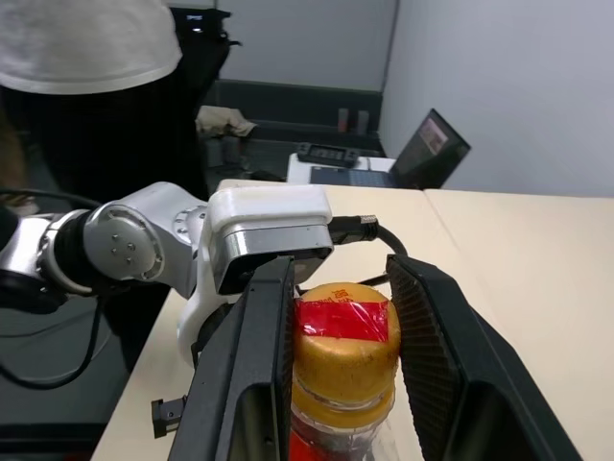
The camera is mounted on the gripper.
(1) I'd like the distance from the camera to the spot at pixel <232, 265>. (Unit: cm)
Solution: 12.9
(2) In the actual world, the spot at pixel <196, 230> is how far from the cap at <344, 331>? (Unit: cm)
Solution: 17.8
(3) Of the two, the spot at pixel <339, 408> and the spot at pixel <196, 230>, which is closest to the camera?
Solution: spot at pixel <339, 408>
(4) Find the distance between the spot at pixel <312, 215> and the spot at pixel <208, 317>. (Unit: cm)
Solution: 8.7
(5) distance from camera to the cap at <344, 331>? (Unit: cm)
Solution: 8.5
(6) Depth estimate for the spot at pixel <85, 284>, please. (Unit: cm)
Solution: 28.5
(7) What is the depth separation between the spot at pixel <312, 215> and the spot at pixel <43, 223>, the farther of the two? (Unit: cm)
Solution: 14.0
